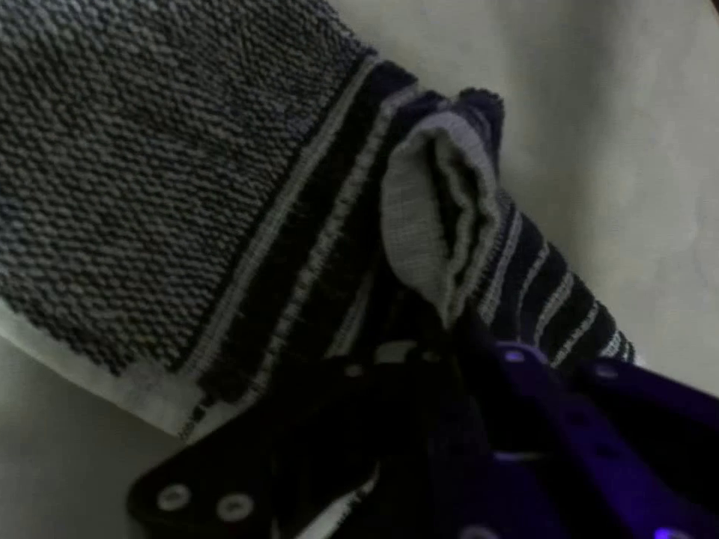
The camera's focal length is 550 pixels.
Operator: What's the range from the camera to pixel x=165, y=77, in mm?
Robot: 189 mm
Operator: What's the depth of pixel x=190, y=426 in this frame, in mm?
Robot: 182 mm
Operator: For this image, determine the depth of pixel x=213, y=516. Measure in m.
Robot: 0.083 m
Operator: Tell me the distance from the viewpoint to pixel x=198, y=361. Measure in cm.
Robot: 18.3 cm
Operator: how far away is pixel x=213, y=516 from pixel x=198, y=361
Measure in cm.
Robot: 10.5 cm
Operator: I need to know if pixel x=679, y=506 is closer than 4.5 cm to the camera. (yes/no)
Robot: no
